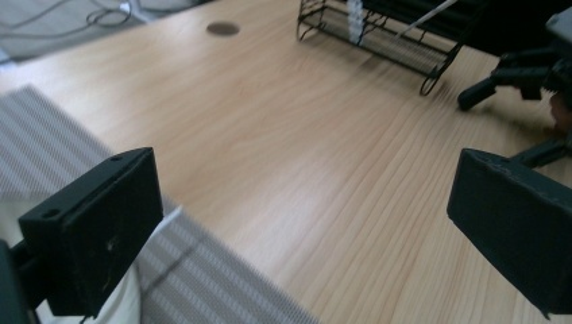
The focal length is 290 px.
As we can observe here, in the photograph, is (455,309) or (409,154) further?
(409,154)

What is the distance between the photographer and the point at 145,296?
179mm

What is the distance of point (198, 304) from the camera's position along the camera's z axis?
17.9 cm

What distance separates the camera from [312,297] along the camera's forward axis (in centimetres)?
18.8

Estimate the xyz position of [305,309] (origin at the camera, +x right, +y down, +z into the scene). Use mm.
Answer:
(12, 93, 183)

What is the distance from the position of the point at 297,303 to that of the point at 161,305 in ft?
0.274

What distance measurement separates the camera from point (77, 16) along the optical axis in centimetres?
169.4

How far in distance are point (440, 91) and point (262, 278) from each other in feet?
1.075

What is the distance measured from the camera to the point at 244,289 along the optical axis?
18.7 cm

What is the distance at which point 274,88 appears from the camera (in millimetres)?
341

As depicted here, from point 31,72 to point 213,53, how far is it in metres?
0.199

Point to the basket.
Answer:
(385,34)

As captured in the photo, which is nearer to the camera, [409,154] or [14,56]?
[409,154]

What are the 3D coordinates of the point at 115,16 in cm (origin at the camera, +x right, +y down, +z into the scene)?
(-102.1, -87.0, 173.8)

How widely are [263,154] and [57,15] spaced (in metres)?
2.095

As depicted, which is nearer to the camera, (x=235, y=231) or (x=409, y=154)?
(x=235, y=231)

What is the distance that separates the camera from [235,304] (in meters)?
0.181

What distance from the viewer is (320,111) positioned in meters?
0.321
